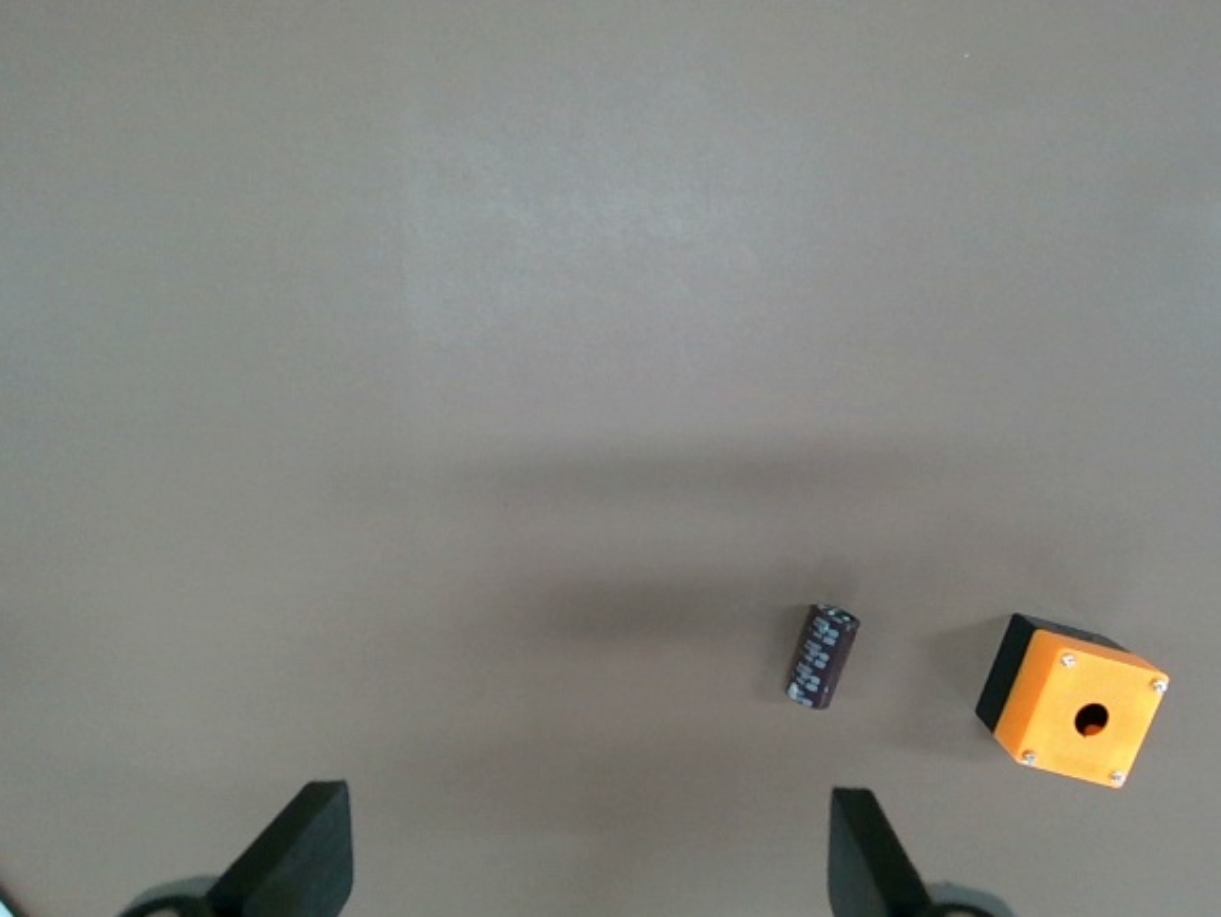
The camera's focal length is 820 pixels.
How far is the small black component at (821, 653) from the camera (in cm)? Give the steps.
Actual span: about 6.6 cm
Opposite edges: (804, 704), (837, 608)
Span in pixels = sqrt((837 - 804)^2 + (704 - 608)^2) = 102 px
Depth = focal length * actual span / span in pixels = 820 * 6.6 / 102 = 53.1 cm
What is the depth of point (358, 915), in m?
0.58
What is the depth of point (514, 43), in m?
0.46
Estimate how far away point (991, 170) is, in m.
0.48
